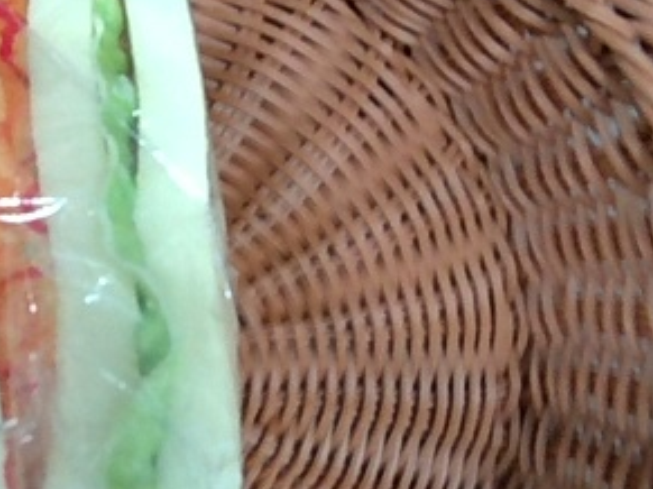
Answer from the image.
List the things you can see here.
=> A brown wicker basket and a layered item in clear plastic wrap that looks like a sandwich.
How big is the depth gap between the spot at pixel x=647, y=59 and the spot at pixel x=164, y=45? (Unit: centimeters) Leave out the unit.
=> 4.4
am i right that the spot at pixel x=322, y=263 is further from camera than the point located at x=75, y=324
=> yep
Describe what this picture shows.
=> A shiny, clear-wrapped item with pale, green and orange-red layers, possibly a sandwich, is seen close up against a brown woven basket.
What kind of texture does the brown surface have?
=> Woven, like wicker
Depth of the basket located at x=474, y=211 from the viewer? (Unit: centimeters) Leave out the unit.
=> 22.9
